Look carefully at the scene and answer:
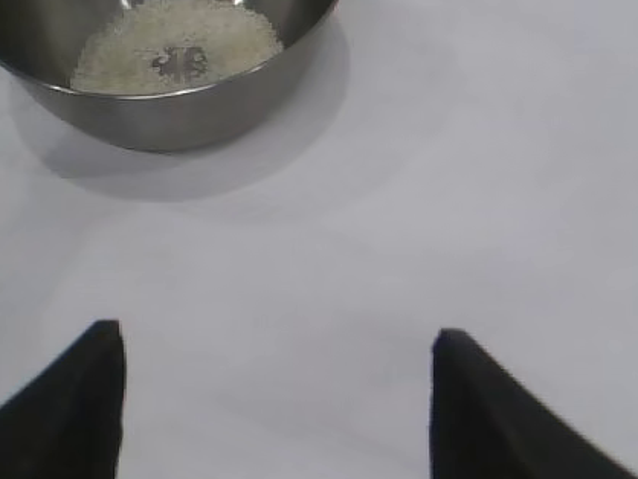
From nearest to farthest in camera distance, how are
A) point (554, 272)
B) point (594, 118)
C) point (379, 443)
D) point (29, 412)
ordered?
point (29, 412) → point (379, 443) → point (554, 272) → point (594, 118)

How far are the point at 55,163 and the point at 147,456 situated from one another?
0.552 feet

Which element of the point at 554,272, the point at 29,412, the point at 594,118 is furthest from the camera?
the point at 594,118

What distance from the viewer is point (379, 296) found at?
1.195 ft

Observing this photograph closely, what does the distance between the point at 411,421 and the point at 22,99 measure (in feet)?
0.907

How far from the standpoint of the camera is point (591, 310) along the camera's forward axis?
36.1cm

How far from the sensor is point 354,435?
32.9 cm

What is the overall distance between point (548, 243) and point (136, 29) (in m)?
0.262

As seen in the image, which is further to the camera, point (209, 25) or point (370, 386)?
point (209, 25)

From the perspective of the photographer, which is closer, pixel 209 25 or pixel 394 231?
pixel 394 231

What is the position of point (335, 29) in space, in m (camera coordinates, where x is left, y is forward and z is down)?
(-0.010, 0.465, -0.127)

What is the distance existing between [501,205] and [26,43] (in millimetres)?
261

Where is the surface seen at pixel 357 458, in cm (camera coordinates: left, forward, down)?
(-1.5, 32.4, 8.7)

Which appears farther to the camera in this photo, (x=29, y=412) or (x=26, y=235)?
(x=26, y=235)

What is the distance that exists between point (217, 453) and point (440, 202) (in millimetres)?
162

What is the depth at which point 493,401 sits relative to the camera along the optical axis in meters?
0.100

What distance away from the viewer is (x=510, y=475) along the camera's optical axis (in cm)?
9.1

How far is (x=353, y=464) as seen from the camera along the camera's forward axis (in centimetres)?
32.2

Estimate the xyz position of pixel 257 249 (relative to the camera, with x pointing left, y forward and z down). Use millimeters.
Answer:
(30, 379, 5)

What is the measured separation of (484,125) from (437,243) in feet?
0.268

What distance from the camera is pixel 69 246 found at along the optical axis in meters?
0.380

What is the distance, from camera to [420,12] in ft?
1.553

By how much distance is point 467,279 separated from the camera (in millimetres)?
369
